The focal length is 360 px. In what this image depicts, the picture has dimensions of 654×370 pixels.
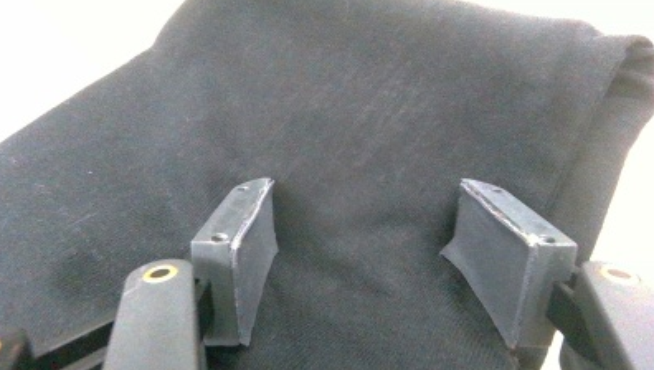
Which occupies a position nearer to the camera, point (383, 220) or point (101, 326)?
point (101, 326)

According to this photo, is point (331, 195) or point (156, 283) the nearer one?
point (156, 283)

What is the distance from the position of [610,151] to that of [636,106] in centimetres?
2.2

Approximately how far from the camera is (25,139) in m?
0.14

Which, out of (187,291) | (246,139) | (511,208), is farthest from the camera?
(246,139)

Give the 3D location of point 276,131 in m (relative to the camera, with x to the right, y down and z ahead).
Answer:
(-0.018, -0.019, 0.130)

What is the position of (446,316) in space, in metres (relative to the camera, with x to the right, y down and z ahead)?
(0.030, 0.033, 0.090)

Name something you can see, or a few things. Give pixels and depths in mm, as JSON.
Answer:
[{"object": "dark fabric", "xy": [354, 90], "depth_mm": 133}]

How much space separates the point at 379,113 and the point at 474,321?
7.3 centimetres

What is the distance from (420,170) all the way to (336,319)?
0.05 m

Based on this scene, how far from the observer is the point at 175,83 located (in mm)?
150

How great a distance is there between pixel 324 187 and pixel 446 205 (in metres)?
0.04

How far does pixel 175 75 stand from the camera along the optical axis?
152mm

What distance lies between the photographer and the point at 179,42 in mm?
161

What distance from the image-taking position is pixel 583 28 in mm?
127

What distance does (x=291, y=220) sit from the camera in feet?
0.37

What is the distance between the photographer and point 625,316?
5.4cm

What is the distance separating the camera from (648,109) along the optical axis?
11.0 cm
